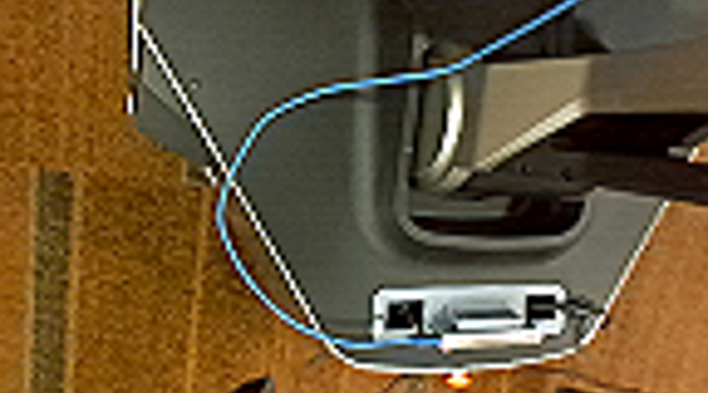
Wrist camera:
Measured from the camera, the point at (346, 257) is 15.8 in away.
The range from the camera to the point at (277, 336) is 29.3 in.
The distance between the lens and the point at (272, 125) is 14.7 in.
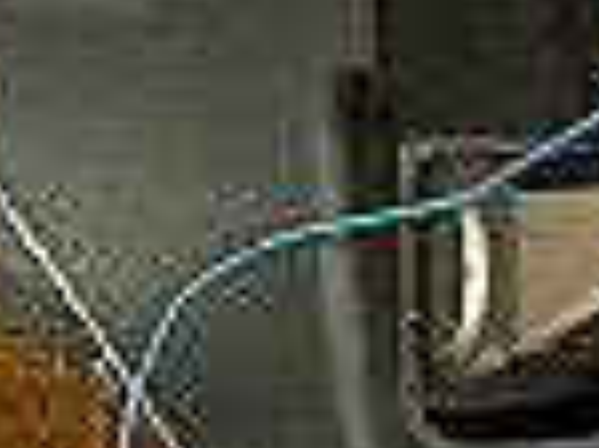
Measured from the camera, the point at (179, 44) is 16.4 in away.
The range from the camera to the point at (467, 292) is 13.9 in.
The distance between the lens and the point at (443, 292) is 14.5 in.
